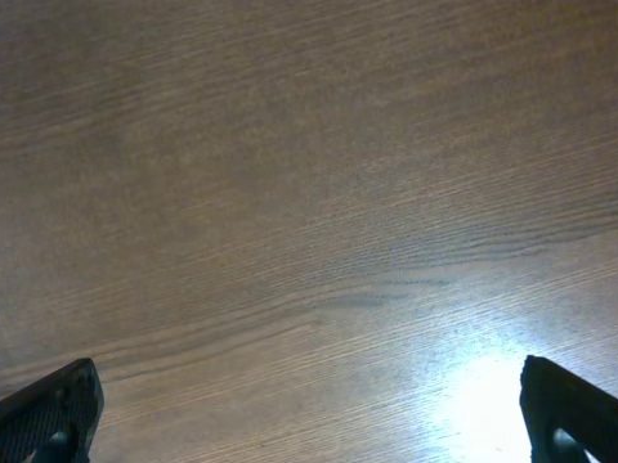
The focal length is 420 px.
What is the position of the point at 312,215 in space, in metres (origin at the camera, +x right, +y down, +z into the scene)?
(0.002, -0.011, 0.290)

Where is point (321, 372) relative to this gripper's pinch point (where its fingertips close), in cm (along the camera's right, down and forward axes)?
(1.1, 6.6, 20.3)

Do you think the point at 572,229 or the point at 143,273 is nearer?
the point at 143,273

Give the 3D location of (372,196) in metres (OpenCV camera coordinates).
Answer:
(0.044, -0.025, 0.292)

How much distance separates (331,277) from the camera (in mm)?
294

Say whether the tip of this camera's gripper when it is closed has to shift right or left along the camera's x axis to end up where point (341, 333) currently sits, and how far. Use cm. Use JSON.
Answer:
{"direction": "right", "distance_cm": 2.5}

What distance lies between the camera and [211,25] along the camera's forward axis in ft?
0.905

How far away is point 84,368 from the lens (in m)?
0.089

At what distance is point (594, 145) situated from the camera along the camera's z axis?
303mm

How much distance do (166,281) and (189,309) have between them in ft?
0.083

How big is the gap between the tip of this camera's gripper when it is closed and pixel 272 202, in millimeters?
201

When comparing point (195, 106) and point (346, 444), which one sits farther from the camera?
point (346, 444)

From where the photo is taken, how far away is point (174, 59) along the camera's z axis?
275 mm

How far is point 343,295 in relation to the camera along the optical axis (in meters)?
0.295

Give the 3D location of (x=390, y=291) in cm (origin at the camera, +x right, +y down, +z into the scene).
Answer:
(5.8, 4.3, 29.8)

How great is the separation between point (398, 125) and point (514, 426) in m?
0.239

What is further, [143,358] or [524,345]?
[524,345]

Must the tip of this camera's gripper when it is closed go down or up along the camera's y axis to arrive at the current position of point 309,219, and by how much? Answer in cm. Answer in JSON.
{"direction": "up", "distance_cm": 4.3}

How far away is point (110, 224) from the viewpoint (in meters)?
0.279

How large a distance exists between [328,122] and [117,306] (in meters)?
0.192

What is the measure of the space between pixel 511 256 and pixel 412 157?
0.102m

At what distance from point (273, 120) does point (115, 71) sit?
0.109m

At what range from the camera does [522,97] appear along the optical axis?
29.6 cm

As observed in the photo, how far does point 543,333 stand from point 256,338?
0.211 m

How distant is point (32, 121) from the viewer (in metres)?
0.271
